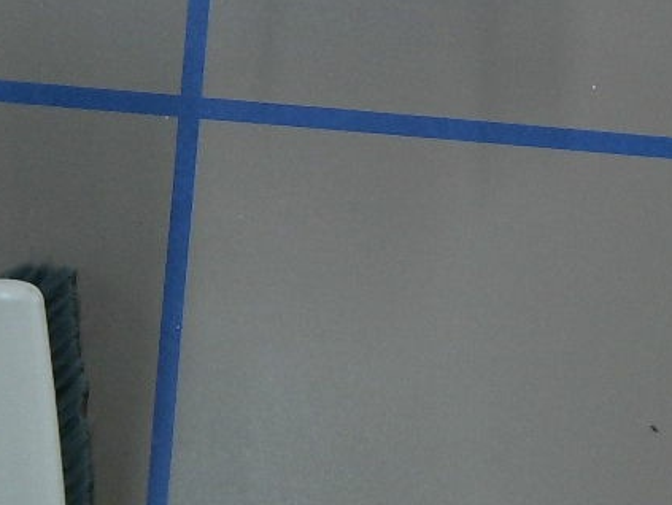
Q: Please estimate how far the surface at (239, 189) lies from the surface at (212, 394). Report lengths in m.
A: About 0.098 m
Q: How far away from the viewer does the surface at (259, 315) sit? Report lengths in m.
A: About 0.347 m
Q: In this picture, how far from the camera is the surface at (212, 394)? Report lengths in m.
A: About 0.348 m
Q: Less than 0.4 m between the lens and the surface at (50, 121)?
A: Yes
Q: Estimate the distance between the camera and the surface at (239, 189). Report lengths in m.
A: About 0.341 m
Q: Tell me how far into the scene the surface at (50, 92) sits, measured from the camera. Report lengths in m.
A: About 0.333 m
